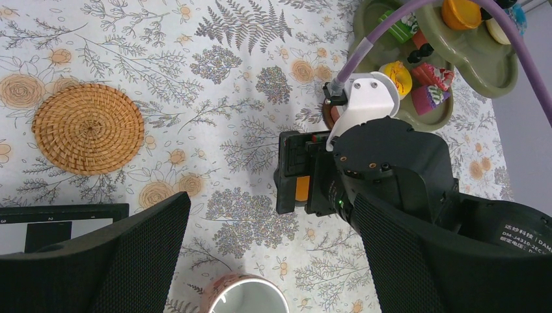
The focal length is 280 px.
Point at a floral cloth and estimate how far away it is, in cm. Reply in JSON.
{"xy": [221, 64], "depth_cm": 39.9}
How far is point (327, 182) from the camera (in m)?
0.291
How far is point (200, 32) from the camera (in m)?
0.395
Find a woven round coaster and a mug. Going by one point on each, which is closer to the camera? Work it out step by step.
Woven round coaster: pixel (86, 128), depth ≈ 31.4 cm
Mug: pixel (240, 293), depth ≈ 35.0 cm
Comparison: 31.4 < 35.0
Answer: woven round coaster
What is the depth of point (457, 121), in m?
0.587
